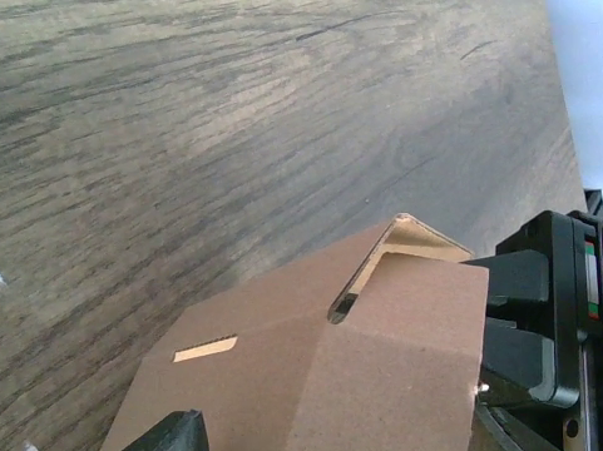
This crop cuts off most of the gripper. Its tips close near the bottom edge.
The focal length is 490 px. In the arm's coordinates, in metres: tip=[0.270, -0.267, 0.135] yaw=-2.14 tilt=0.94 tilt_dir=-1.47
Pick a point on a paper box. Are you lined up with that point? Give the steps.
Paper box: pixel (331, 371)
Where the gripper would land if it went straight down: (337, 438)
Gap right in the picture ≈ -0.003 m
Gap up in the picture ≈ 0.014 m
Picture right, in the arm's axes = (cos(yaw), sin(yaw)) = (cos(-2.14), sin(-2.14)) = (-0.539, -0.842)
Picture up, in the arm's axes = (-sin(yaw), cos(yaw)) = (0.842, -0.539)
Move = gap right × picture right + gap up × picture up = -0.003 × (-0.539, -0.842) + 0.014 × (0.842, -0.539) = (0.013, -0.005) m
Target = tip + move = (0.270, -0.267) + (0.013, -0.005) = (0.283, -0.272) m
Distance to move = √(0.013² + (-0.005)²) = 0.014 m
Lined up (within 0.02 m)? 0.014 < 0.02, so yes
